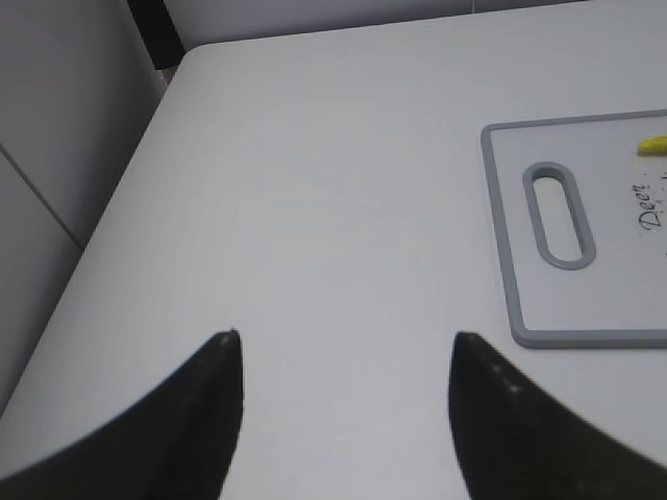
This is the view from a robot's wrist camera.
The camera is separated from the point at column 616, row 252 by 38 cm.
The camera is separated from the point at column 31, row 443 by 37 cm.
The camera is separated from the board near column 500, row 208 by 43 cm.
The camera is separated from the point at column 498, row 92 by 53 cm.
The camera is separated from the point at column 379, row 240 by 43 cm.
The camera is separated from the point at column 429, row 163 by 48 cm.
